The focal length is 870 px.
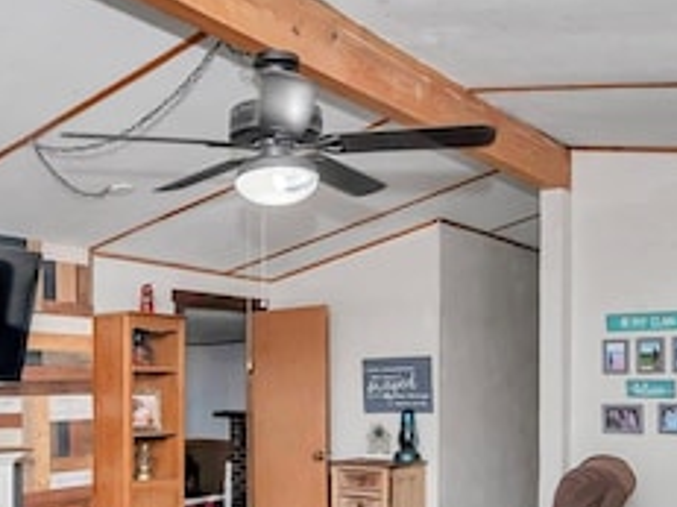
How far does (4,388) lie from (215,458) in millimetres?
2500

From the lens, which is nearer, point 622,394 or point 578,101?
point 578,101

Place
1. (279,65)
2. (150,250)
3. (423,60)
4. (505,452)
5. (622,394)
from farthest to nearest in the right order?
(505,452), (150,250), (622,394), (423,60), (279,65)

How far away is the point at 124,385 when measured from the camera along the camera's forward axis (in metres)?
5.00

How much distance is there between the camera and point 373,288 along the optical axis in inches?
245

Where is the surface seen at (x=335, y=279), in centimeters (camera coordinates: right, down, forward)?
(-4, 21, 643)

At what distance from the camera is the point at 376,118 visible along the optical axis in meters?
4.09

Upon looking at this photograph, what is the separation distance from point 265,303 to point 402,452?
1.67 meters

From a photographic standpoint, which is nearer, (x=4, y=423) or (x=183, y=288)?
(x=4, y=423)

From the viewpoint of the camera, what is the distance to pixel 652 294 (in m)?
4.62

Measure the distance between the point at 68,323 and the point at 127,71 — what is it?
220 cm

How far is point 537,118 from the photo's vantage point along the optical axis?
428cm

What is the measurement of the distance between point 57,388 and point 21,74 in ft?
7.54

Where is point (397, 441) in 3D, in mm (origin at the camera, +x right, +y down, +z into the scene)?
(396, 1307, 5957)

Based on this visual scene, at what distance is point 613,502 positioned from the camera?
12.9 ft

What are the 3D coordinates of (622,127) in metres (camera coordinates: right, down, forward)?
(1.30, -0.56, 4.29)

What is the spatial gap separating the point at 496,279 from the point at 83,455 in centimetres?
333

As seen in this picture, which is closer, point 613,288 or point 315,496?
point 613,288

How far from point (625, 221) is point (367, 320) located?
2.05 metres

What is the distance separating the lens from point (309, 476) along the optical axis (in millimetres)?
5986

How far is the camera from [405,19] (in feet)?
10.1

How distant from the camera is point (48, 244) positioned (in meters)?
5.04

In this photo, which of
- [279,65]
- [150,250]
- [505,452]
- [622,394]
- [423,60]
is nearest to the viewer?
[279,65]
